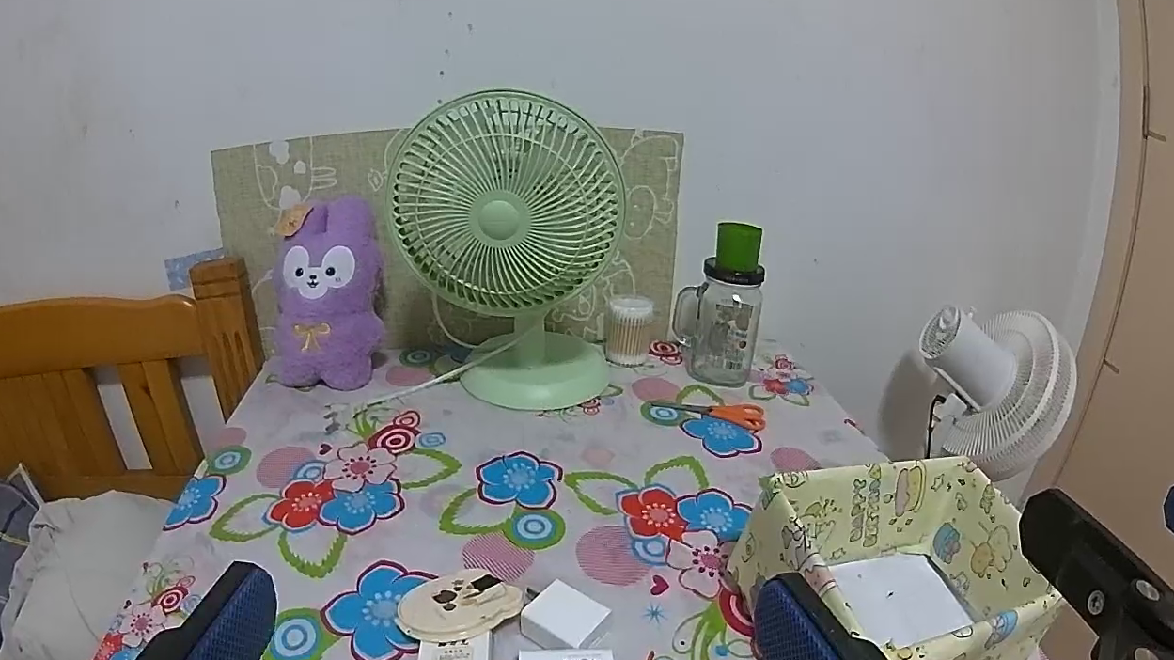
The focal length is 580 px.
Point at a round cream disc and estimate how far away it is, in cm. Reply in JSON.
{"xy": [460, 604], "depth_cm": 35.1}
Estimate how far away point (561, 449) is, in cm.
54.1
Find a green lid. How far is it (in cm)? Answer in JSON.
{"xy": [738, 248], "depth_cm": 58.0}
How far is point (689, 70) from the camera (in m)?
0.606
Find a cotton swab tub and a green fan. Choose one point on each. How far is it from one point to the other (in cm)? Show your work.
Cotton swab tub: at (631, 329), depth ~ 67.9 cm
Green fan: at (507, 235), depth ~ 47.8 cm
Difference across the image ~ 15.6 cm
Depth difference = 67.9 - 47.8 = 20.1 cm
Total distance = sqrt(difference across the image**2 + depth difference**2) = sqrt(15.6**2 + 20.1**2) = 25.4 cm
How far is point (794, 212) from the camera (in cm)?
70.0
